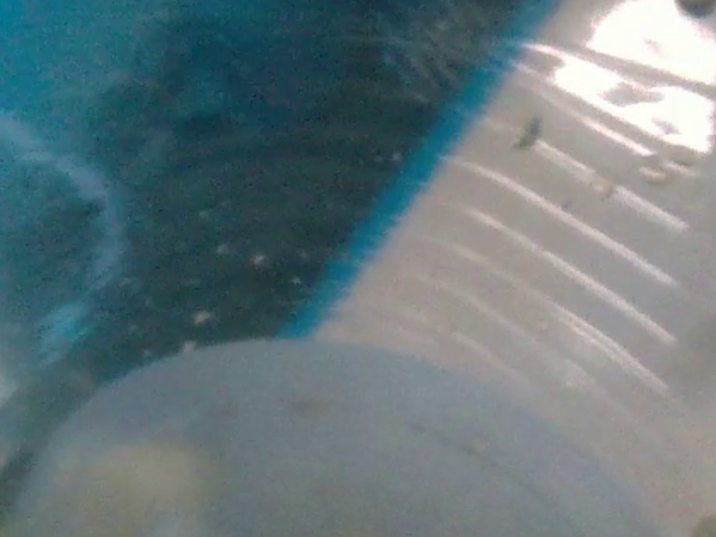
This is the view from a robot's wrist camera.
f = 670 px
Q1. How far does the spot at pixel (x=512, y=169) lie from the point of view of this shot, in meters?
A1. That's 0.635m.

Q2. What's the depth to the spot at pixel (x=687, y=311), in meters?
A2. Depth: 0.440m.

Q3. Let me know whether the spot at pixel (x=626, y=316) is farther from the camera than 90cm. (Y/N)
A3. N

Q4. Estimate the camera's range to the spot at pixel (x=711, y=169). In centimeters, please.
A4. It's roughly 48.2cm from the lens.

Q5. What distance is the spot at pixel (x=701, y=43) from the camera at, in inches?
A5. Depth: 21.6in.

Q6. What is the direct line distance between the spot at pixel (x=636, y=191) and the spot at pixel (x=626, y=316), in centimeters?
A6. My estimate is 11.0cm.

